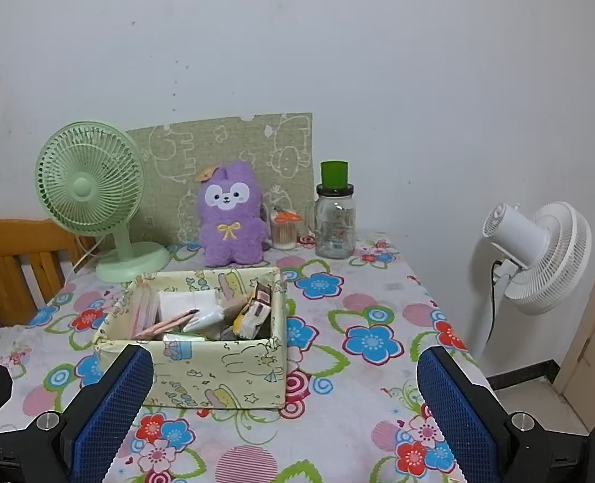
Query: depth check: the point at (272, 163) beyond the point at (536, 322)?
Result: No
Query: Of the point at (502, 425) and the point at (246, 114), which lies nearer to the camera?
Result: point at (502, 425)
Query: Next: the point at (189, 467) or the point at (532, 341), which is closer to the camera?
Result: point at (189, 467)
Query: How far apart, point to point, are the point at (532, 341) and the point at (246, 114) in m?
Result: 1.245
